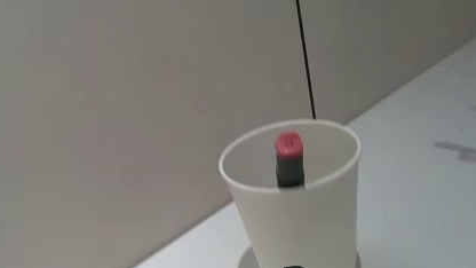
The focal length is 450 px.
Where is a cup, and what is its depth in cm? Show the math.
Pixel: (299, 226)
Edges: (238, 211), (356, 214)
Size in the image = sqrt((356 - 238)**2 + (214 - 211)**2) = 118 px
True size ~ 6.9 cm
Distance from the camera = focal length * true size / size in the image = 450 * 6.9 / 118 = 26.3 cm
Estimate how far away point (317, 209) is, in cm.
24.8
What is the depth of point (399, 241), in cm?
33.3
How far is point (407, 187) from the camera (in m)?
0.38
